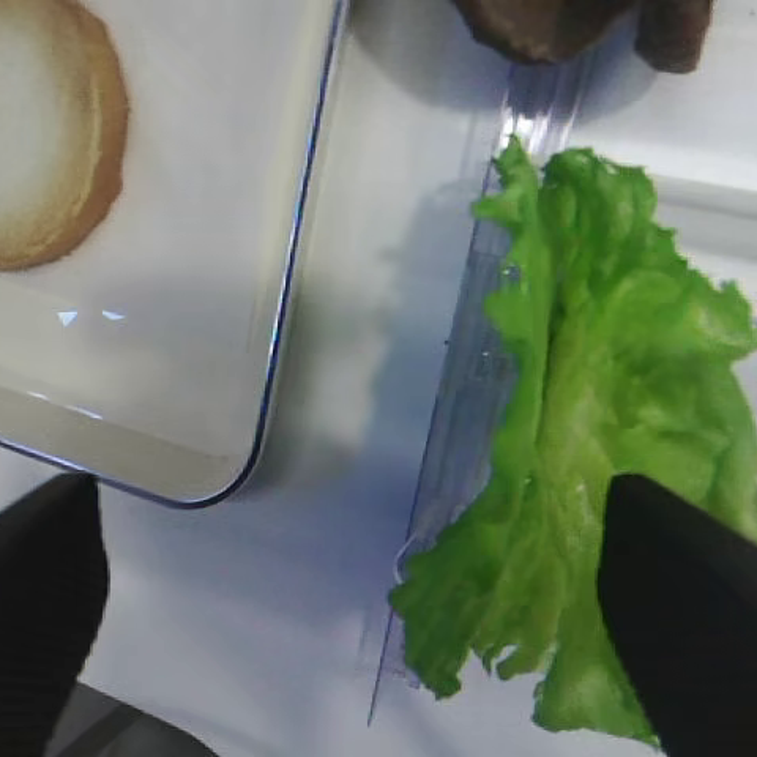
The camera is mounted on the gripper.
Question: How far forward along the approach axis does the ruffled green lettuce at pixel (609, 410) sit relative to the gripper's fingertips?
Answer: 2.3 cm in the pointing direction.

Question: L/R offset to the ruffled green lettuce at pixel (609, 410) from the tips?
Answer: Best guess: 4.7 cm right.

